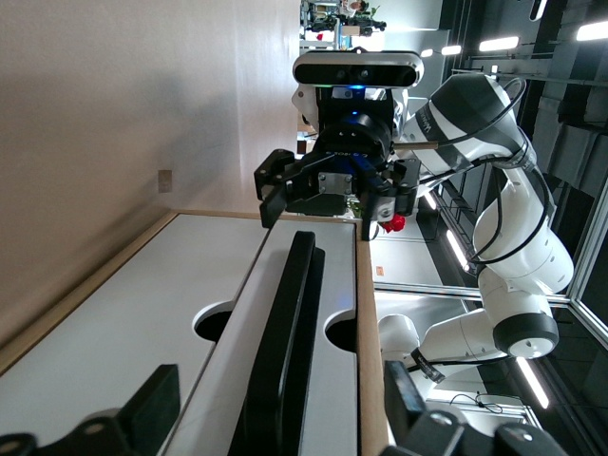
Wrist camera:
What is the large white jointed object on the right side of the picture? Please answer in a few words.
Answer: A robot arm
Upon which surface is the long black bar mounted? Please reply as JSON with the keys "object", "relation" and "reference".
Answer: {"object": "long black bar", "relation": "on", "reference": "white panel"}
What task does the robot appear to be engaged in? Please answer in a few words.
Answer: Manipulating a cabinet or drawer by its handle
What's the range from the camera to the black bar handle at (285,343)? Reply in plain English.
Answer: The black bar handle at (285,343) has a depth from the camera of 6.9 in.
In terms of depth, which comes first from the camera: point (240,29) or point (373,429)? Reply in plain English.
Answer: Of point (240,29) and point (373,429), the camera is closer to point (373,429).
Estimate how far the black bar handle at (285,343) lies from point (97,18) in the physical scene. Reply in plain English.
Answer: Going straight from point (97,18) to the black bar handle at (285,343) covers 10.5 in.
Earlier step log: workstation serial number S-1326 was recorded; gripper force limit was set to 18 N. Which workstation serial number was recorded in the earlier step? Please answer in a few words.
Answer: S-1326
